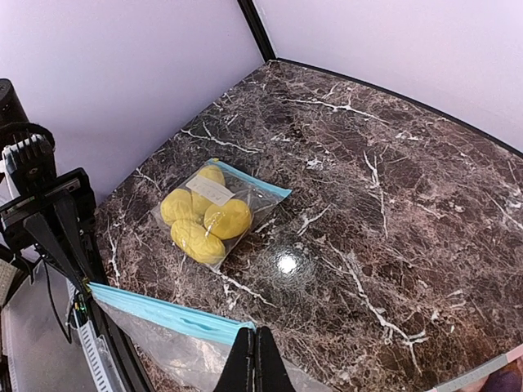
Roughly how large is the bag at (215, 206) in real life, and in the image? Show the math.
Physical span ≈ 17.5 cm
Edges: (178, 246), (246, 175)
Span in pixels = √((246 − 178)² + (246 − 175)²) = 98 px
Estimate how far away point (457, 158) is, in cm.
38.5
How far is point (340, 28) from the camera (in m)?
0.530
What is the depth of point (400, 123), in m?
0.470
